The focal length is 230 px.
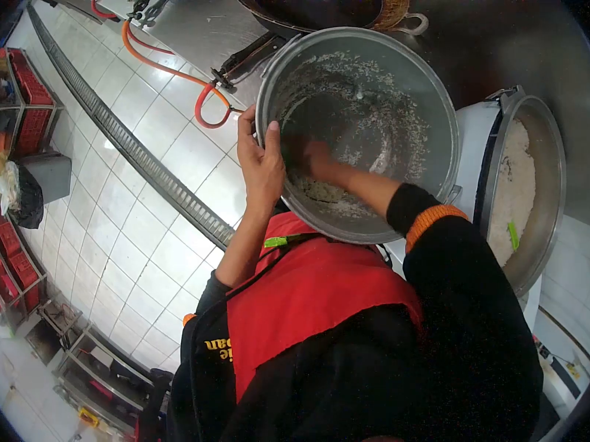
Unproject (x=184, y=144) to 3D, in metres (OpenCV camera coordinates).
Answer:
(-0.624, -0.433, 1.125)

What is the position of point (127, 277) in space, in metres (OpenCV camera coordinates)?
(-1.265, 0.433, 1.330)

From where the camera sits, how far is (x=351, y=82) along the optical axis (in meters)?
0.469

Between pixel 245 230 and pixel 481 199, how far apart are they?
1.197ft

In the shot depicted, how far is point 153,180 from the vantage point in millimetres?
1223

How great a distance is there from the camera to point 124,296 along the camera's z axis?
4.526ft

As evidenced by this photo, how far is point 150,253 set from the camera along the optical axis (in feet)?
4.289

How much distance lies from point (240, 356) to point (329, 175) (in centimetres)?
30.5

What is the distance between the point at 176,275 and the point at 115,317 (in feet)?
3.232

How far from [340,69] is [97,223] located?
1786mm

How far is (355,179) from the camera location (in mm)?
347

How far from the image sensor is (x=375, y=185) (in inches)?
12.59

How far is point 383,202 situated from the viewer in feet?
0.984

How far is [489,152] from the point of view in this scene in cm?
24.8

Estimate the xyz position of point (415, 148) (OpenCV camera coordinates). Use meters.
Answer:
(0.268, -0.161, 0.436)

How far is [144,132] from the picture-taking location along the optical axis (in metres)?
1.077
